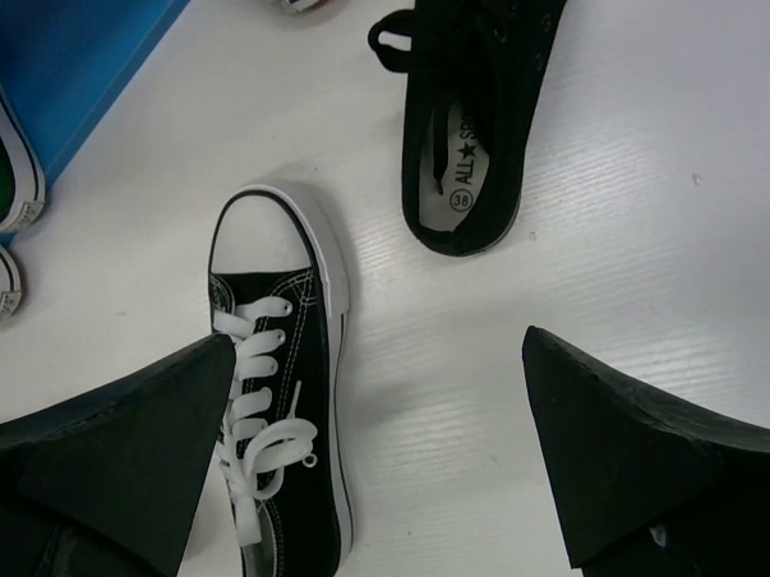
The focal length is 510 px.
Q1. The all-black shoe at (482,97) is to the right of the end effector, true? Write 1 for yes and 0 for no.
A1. 1

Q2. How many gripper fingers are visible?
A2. Two

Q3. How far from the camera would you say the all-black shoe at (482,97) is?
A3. 9.6 inches

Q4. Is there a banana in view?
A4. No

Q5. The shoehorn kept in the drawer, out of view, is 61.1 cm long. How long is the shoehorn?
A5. The shoehorn is 61.1 cm long.

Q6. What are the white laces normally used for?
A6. Fastening a shoe

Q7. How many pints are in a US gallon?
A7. There are 8 US pints in a US gallon.

